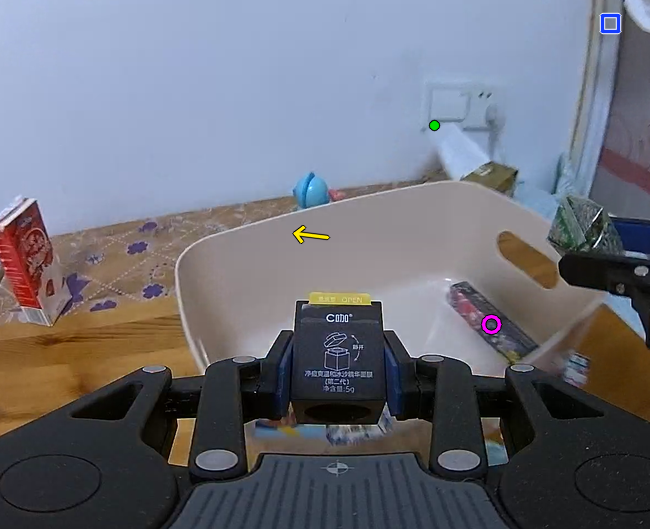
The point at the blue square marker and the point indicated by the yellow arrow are 77.1 cm apart.
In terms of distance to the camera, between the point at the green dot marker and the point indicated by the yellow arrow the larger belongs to the point at the green dot marker.
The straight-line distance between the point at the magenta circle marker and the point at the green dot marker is 39.0 cm.
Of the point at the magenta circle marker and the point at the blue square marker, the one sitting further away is the point at the blue square marker.
